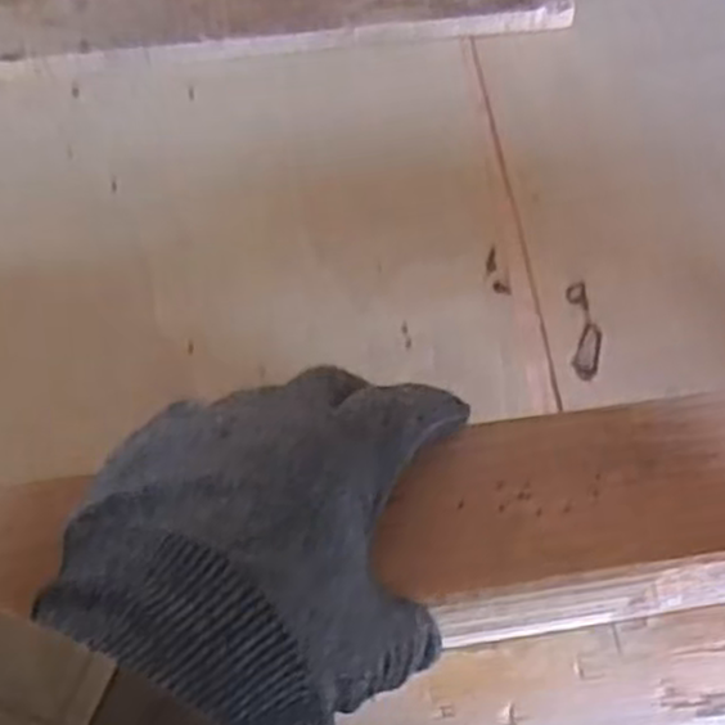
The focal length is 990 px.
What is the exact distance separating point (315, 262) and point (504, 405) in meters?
0.12

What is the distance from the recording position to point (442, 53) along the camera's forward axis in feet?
1.95

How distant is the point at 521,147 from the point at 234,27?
180 mm

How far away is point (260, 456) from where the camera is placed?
0.933 ft

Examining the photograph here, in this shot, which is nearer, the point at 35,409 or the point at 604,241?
the point at 35,409

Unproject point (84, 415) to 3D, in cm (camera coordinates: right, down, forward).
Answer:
(-13.3, 2.6, 47.8)

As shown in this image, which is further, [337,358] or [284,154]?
[284,154]

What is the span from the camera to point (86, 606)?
10.45 inches

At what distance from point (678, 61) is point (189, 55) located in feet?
0.95

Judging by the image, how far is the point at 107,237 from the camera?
1.730 feet

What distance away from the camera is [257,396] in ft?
1.06

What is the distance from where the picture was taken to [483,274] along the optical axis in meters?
0.53

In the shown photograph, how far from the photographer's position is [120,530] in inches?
11.31

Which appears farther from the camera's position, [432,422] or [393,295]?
[393,295]

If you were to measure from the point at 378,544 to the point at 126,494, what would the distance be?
0.287ft

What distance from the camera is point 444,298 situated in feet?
1.70

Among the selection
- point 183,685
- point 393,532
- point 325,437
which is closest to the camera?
point 183,685

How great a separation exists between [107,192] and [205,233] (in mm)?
60

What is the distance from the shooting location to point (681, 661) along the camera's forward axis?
0.43 meters

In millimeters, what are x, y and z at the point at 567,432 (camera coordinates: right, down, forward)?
(75, 25, 361)

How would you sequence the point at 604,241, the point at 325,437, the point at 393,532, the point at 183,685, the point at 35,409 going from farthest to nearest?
the point at 604,241, the point at 35,409, the point at 393,532, the point at 325,437, the point at 183,685

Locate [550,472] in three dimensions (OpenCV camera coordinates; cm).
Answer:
(6.7, 3.9, 35.4)

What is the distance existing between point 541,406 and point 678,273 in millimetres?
112
